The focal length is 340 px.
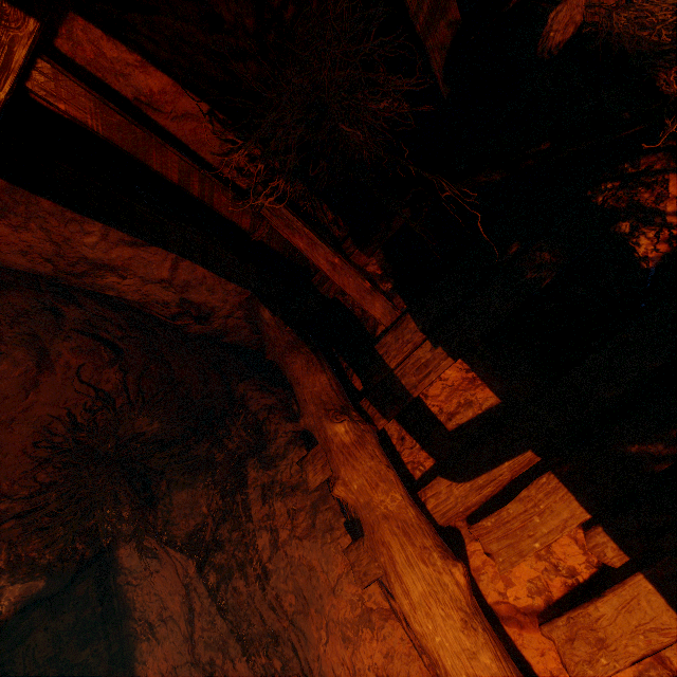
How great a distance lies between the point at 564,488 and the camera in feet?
5.66

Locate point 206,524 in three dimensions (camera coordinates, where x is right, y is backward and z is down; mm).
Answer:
(-1316, -3383, 1855)

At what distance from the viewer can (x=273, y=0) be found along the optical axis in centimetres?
184

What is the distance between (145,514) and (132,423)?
95 centimetres

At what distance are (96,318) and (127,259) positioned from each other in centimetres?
87

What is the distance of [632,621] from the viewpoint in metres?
1.48

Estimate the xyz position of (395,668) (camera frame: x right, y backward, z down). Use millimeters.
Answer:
(357, -2137, 2080)

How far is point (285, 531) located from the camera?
2.93 meters

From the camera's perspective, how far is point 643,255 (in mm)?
2023

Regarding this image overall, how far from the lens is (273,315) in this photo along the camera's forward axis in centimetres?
282

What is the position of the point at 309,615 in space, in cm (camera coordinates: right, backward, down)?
(-23, -263, 215)

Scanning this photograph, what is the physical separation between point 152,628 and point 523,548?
3.96 meters

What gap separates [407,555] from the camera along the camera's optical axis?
1.74m

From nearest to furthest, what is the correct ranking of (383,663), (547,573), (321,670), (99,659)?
(547,573)
(383,663)
(321,670)
(99,659)

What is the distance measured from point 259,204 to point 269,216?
0.32 ft

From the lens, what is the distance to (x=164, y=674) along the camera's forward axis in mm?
3418

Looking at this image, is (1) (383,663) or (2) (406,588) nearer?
(2) (406,588)

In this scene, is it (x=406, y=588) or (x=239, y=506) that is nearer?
(x=406, y=588)

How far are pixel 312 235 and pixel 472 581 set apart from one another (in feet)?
7.68

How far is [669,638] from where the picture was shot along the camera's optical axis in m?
1.41

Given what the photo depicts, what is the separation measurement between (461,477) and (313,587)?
158cm

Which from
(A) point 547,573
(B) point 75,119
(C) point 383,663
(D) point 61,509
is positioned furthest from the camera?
(D) point 61,509

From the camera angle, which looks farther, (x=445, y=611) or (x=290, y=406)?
(x=290, y=406)
